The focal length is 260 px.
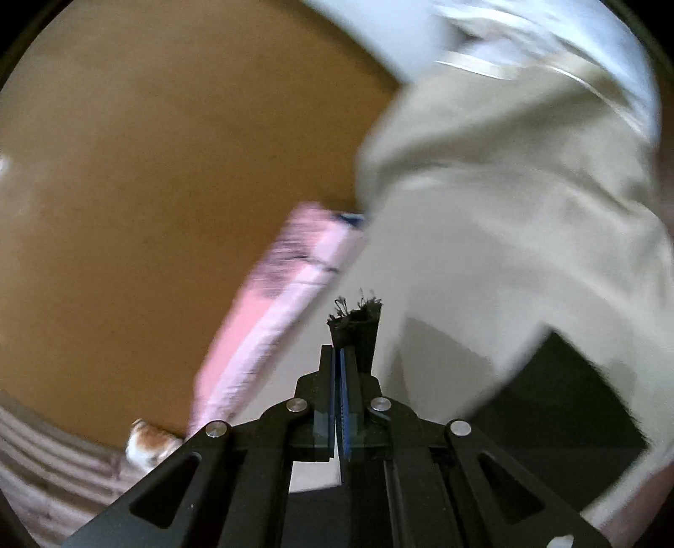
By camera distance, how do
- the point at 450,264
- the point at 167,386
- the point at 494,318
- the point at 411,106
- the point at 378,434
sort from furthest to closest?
1. the point at 167,386
2. the point at 411,106
3. the point at 450,264
4. the point at 494,318
5. the point at 378,434

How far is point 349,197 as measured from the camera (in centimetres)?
57.2

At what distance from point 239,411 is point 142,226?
0.493 meters

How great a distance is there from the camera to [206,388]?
1.805 ft

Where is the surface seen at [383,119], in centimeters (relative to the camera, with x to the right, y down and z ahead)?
(10.2, -35.0, 46.0)

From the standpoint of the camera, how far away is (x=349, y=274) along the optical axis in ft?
1.501

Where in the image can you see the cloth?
(358,324)

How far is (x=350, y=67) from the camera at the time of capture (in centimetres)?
37.7

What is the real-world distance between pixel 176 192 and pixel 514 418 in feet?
2.103

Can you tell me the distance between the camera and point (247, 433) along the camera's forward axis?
2.67 inches

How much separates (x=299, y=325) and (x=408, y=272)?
0.246 m

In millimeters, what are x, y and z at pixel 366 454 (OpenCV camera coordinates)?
(9, 49, 64)

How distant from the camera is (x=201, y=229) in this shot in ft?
1.646

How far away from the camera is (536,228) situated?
0.780 feet

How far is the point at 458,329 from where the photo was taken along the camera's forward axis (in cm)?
27.4

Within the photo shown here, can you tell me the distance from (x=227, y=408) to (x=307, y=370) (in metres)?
0.284

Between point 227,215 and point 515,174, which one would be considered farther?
point 227,215

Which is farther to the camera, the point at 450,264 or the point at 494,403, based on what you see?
the point at 450,264
